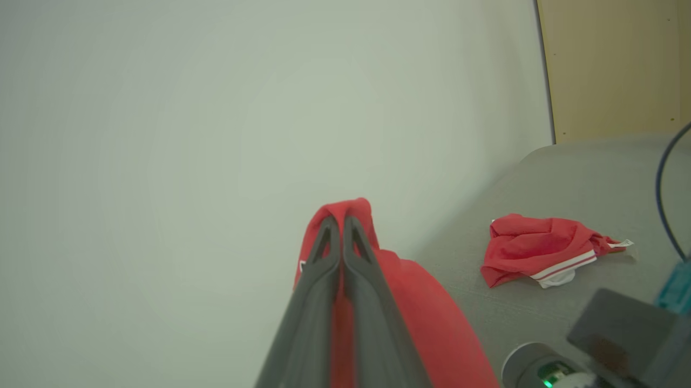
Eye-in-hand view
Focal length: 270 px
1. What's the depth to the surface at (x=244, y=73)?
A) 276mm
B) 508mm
B
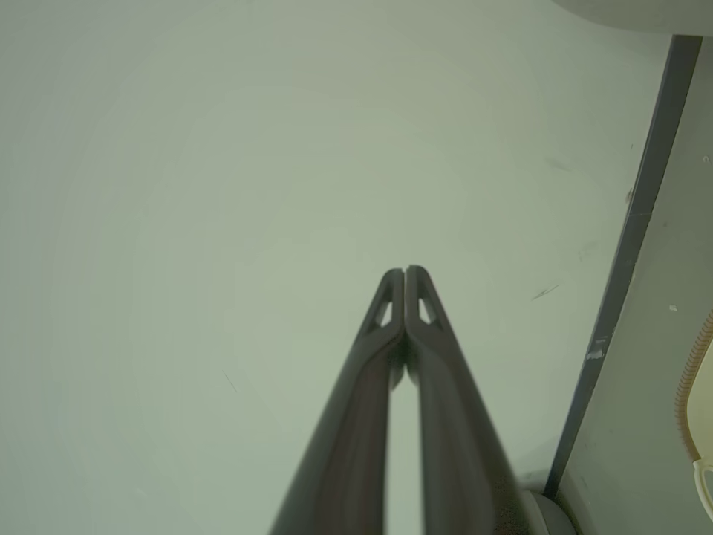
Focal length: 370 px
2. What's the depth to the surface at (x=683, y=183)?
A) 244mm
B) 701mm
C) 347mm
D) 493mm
D
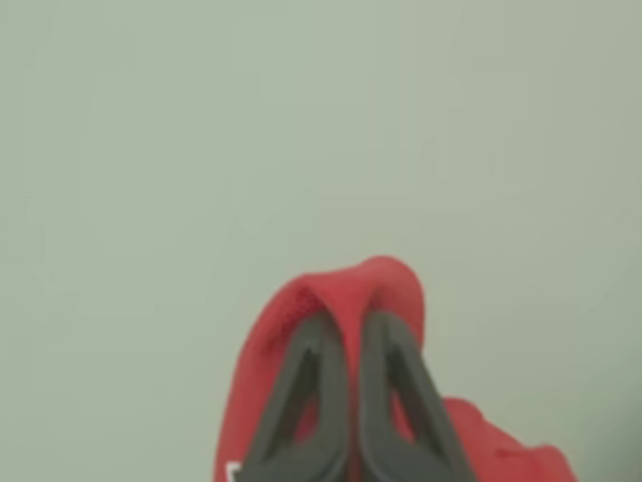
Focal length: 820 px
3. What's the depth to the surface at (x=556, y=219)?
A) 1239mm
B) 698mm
B
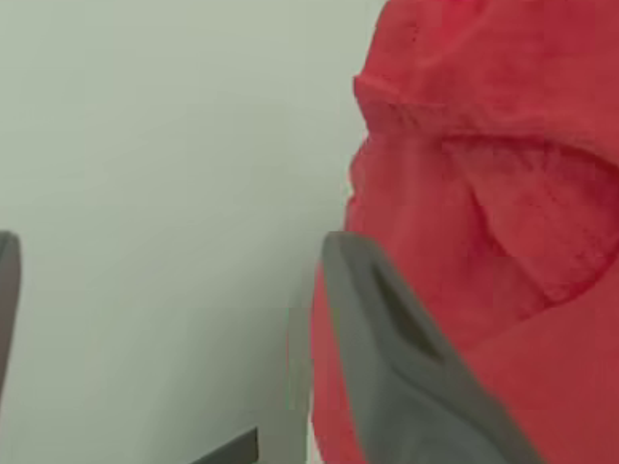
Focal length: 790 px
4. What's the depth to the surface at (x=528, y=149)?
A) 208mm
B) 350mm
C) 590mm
A
